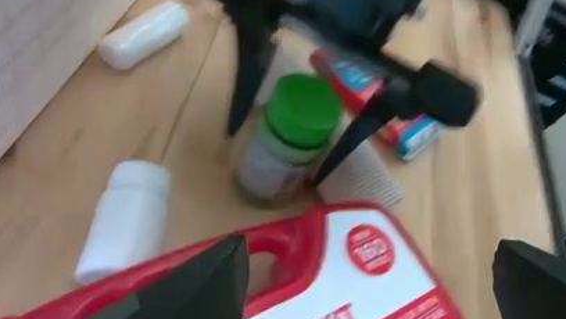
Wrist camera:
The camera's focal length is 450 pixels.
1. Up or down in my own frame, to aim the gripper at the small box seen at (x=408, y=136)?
down
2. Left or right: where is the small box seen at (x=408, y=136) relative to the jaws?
right
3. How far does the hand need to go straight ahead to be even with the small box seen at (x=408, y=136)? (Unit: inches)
16.1
